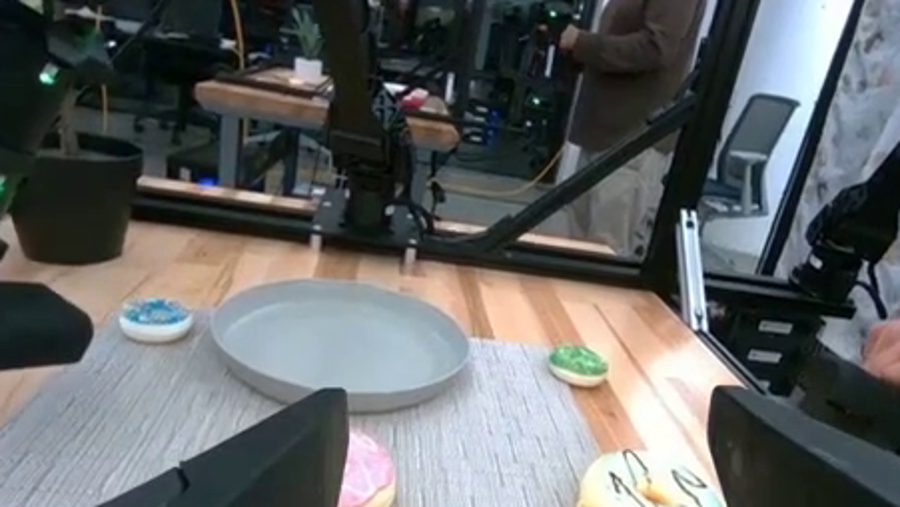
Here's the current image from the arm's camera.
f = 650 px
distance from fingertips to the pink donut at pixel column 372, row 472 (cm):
24.4
